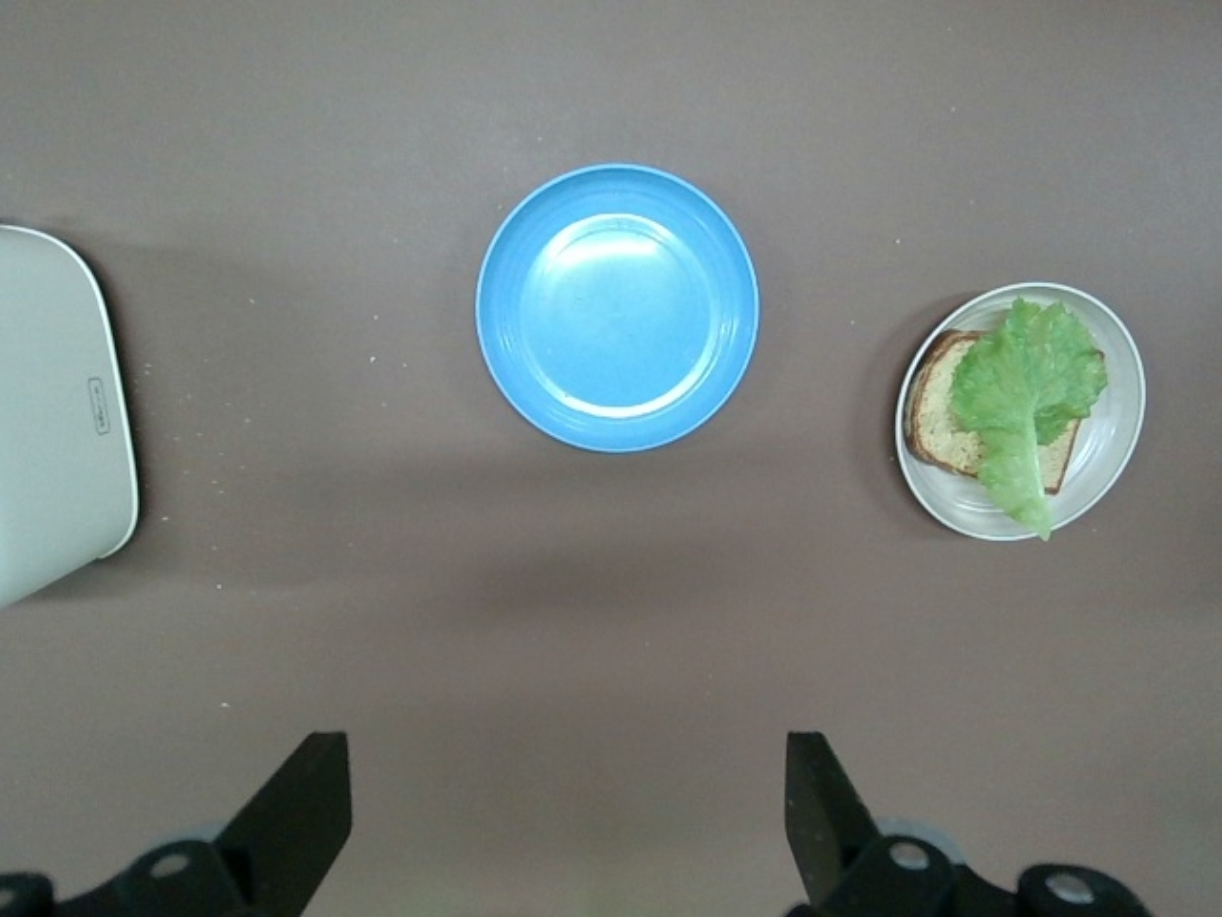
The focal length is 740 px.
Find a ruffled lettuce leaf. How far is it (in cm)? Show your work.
Location: (1033, 377)
Edge pixels: (988, 492), (1059, 302)
Size in pixels = √((1059 - 988)² + (492 - 302)²) = 203 px
Real size ≈ 14.9 cm
Depth = focal length · real size / size in pixels = 740 · 14.9 / 203 = 54.3 cm
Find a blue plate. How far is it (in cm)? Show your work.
Location: (617, 297)
Edge pixels: (517, 208), (717, 408)
Size in pixels = √((717 - 517)² + (408 - 208)²) = 283 px
Real size ≈ 19.9 cm
Depth = focal length · real size / size in pixels = 740 · 19.9 / 283 = 52.0 cm
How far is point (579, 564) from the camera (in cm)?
58.5
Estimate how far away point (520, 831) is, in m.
0.634
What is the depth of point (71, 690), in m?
0.574
